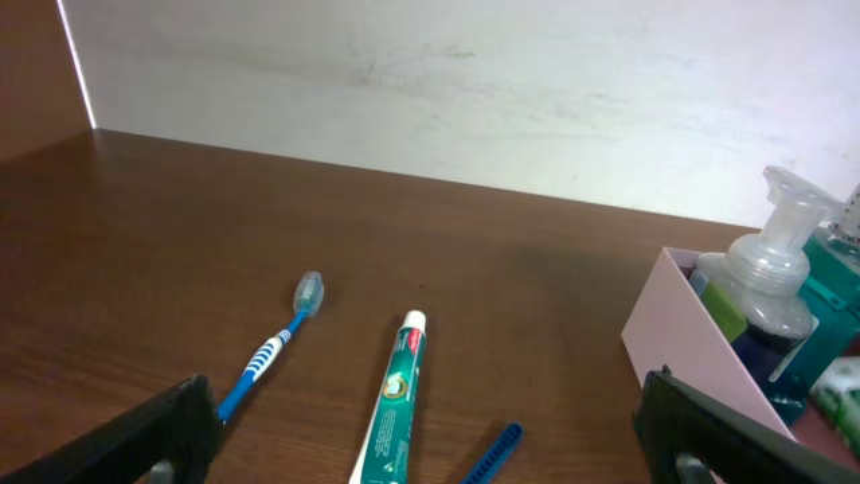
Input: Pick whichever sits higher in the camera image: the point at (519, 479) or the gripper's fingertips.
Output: the gripper's fingertips
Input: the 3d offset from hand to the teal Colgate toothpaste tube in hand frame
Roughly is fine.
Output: 3 cm to the left; 14 cm down; 10 cm forward
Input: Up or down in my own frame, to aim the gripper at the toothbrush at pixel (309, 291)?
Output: down
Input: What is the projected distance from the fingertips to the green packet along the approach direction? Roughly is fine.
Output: about 16 cm
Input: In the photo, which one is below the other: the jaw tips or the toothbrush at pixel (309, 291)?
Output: the jaw tips
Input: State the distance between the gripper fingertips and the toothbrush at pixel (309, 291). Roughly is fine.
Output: about 27 cm
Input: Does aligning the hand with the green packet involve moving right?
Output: yes
